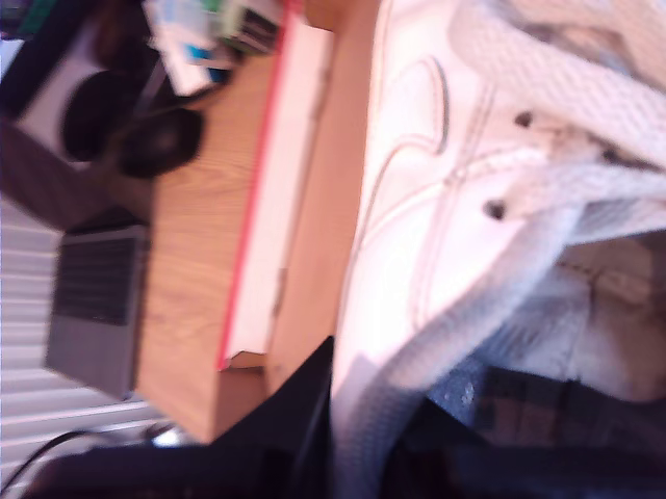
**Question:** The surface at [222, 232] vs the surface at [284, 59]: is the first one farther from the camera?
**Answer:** Yes

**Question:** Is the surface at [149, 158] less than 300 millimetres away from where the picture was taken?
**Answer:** No

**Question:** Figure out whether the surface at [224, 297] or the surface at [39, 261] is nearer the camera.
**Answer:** The surface at [224, 297]

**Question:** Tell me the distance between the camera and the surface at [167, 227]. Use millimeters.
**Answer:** About 612 millimetres

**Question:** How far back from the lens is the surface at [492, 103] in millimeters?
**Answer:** About 88 millimetres

